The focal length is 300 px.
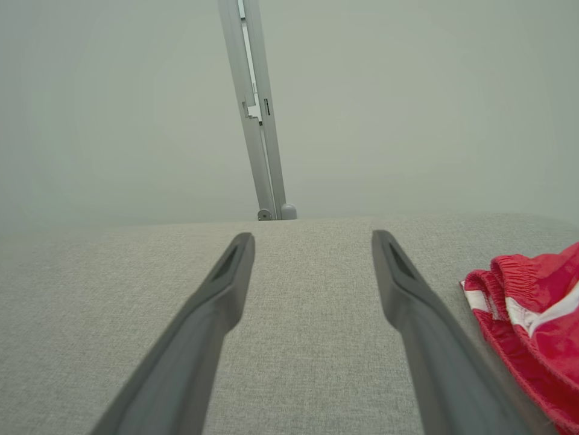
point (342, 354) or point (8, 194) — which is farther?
point (8, 194)

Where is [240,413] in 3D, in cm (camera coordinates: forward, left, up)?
(20.4, 3.4, -13.4)

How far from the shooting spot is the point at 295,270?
12.97 inches

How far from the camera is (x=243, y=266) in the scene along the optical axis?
0.306ft

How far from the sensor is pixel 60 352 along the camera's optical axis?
0.267 metres

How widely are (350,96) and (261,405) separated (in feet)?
1.929

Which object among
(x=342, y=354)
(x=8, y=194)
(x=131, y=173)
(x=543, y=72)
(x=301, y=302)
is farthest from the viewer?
(x=8, y=194)

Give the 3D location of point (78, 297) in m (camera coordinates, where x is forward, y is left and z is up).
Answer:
(0.333, 0.234, -0.089)

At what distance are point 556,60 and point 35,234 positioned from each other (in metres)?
1.010

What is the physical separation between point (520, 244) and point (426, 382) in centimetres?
36.2

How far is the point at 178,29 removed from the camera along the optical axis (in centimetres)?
60.6

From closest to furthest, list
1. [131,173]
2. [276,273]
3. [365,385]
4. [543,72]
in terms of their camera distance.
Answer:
[365,385] → [276,273] → [543,72] → [131,173]

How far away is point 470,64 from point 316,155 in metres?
0.357

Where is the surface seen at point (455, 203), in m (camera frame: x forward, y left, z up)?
(0.700, -0.399, 0.032)

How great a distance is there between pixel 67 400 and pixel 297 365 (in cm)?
17.8

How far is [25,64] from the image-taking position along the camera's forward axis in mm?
682

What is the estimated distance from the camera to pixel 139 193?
2.647 ft

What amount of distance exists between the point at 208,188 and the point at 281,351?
0.595 metres

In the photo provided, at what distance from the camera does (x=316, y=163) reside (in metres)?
0.709

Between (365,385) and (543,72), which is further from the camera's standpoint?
(543,72)

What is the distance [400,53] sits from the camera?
572 millimetres

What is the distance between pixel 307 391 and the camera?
210 millimetres
